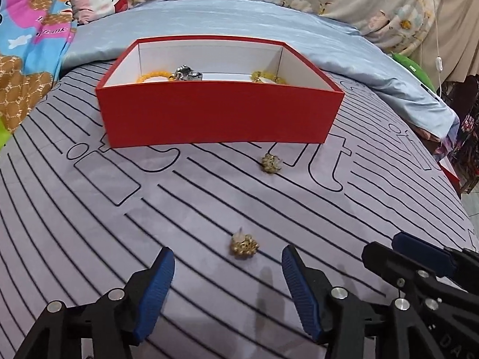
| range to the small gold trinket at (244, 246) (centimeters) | 15 |
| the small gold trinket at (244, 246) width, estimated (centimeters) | 2 |
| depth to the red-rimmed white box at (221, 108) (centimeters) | 18 |
